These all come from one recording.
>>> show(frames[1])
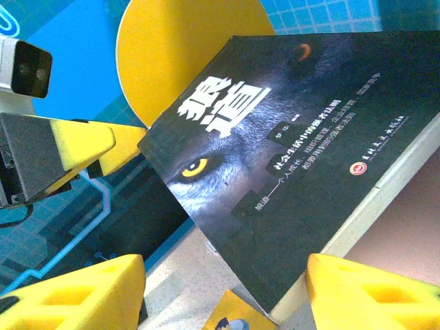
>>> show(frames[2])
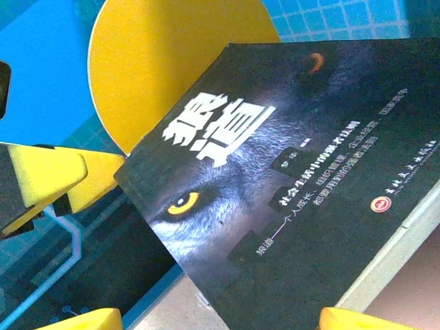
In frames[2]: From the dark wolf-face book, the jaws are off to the left as seen in the photo.
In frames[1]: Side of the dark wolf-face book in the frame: right.
